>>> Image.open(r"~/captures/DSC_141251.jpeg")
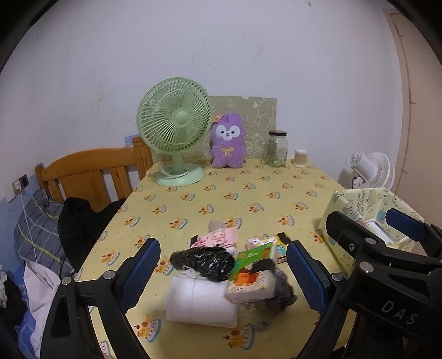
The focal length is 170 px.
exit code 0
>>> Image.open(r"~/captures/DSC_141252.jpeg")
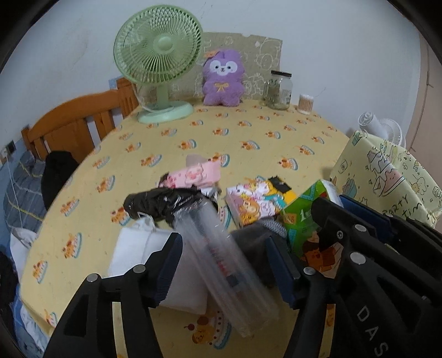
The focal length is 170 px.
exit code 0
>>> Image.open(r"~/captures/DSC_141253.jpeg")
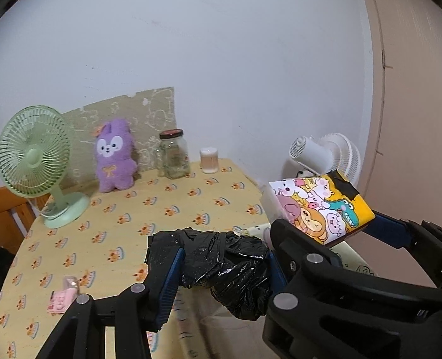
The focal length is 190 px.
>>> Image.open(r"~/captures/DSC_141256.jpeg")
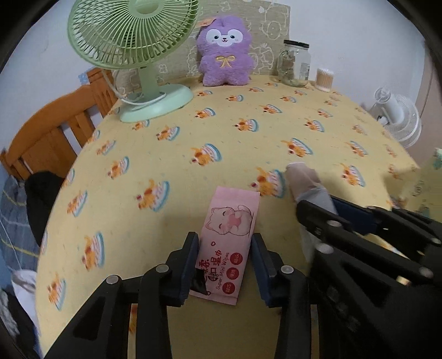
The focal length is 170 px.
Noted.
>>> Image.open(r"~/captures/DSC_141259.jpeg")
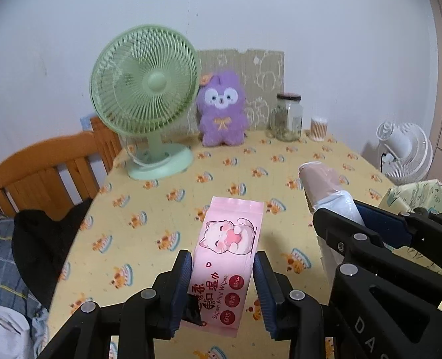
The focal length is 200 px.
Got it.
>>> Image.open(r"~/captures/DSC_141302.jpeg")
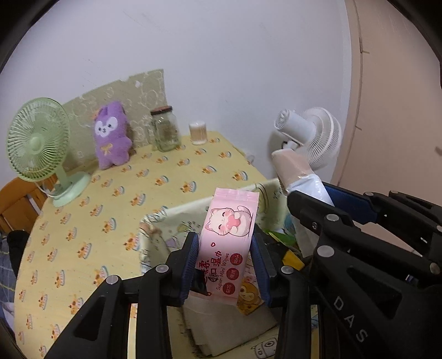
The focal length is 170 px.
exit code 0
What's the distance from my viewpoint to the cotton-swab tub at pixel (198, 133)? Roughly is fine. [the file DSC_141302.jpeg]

around 520 millimeters

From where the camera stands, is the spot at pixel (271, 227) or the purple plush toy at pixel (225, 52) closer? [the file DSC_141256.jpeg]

the spot at pixel (271, 227)

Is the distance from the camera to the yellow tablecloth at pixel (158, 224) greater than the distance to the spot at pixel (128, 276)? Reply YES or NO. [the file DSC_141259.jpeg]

YES

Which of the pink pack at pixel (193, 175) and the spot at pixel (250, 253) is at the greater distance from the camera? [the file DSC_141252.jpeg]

the pink pack at pixel (193, 175)

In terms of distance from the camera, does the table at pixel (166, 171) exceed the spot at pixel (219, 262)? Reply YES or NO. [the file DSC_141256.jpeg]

YES

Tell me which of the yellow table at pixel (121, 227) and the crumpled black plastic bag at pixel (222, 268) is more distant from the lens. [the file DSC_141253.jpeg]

the yellow table

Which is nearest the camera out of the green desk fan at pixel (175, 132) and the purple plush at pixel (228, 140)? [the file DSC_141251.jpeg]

the green desk fan

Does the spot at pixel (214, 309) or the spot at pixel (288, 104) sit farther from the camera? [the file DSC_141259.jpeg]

the spot at pixel (288, 104)

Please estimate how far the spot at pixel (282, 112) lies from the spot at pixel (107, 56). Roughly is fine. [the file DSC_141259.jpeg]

around 461 millimeters

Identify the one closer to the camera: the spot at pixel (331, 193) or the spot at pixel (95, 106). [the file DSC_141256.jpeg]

the spot at pixel (331, 193)

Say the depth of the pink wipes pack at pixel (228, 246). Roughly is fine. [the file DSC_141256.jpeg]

around 116 millimeters

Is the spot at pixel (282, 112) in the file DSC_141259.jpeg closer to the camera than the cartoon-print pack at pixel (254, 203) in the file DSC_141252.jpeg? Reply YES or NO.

NO

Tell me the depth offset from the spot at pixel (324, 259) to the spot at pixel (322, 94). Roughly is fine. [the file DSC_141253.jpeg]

around 677 millimeters

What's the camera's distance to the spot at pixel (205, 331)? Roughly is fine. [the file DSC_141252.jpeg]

around 101 millimeters

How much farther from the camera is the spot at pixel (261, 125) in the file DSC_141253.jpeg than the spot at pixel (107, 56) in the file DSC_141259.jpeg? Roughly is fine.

476 millimeters

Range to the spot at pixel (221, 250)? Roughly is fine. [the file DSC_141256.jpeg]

around 115 millimeters

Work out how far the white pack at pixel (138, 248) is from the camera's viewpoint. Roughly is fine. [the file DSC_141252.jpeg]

around 128 millimeters

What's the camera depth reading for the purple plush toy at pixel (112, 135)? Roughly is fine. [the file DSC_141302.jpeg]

around 428 millimeters

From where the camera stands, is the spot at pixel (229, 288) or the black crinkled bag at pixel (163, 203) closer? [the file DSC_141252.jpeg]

the spot at pixel (229, 288)

